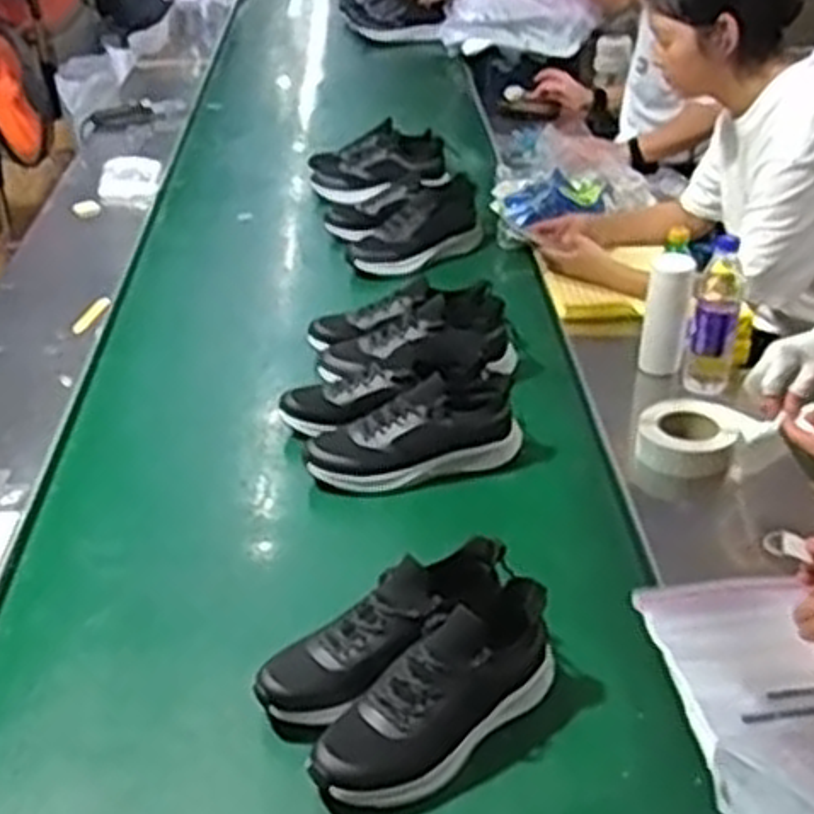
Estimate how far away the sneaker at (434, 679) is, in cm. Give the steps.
Edges: (322, 793), (546, 594)
Real size across the line of sight: about 29.9 cm
Apparent size = sqrt((546 - 322)^2 + (793 - 594)^2) = 300 px
Focal length: about 1100 px
Distance from the camera = focal length * real size / apparent size = 1100 * 29.9 / 300 = 109.6 cm
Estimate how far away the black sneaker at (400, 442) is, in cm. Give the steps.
Edges: (304, 463), (517, 416)
Real size across the line of sight: about 29.7 cm
Apparent size = sqrt((517 - 304)^2 + (463 - 416)^2) = 218 px
Distance from the camera = focal length * real size / apparent size = 1100 * 29.7 / 218 = 149.9 cm
